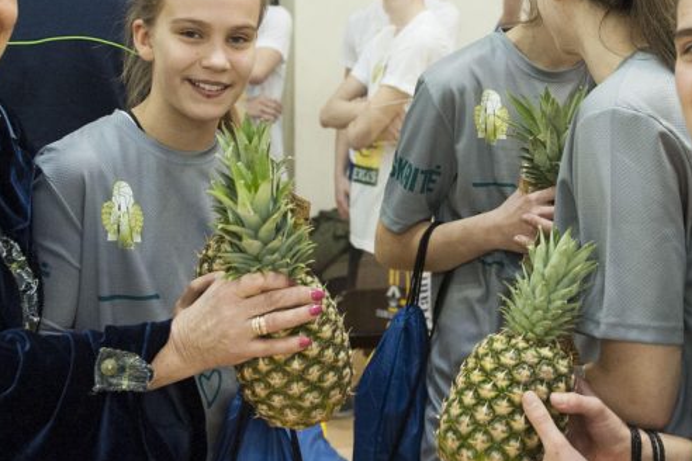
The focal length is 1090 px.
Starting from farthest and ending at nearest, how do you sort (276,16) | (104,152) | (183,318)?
(276,16)
(104,152)
(183,318)

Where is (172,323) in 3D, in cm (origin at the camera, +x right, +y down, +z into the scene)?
(-29, 16, 182)

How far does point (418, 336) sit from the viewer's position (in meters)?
2.59

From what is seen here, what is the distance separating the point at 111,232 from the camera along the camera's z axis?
6.82 ft

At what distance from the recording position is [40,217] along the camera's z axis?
2.07m

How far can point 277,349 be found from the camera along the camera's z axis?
1.80 metres

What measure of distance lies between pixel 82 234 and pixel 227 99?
1.28 feet

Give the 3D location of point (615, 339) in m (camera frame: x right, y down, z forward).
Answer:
(0.44, 0.18, 1.81)

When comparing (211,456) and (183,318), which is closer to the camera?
(183,318)

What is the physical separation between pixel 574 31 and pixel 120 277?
1.00m

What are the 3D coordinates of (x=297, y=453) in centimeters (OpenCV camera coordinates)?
(-10, 44, 215)

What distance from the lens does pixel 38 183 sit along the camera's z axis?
2.08 meters

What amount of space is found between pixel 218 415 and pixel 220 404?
0.07 feet

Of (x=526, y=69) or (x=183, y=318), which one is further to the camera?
(x=526, y=69)

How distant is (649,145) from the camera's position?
5.87 feet

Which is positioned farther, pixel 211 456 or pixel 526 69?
pixel 526 69

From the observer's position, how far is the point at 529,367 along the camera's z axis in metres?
1.73

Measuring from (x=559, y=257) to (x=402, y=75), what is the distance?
2.59m

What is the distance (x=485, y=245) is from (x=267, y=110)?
2.03 m

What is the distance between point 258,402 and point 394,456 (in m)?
0.75

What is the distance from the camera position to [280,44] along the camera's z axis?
423 cm

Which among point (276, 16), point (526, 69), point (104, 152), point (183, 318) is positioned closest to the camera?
point (183, 318)

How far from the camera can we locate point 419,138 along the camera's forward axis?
264 cm
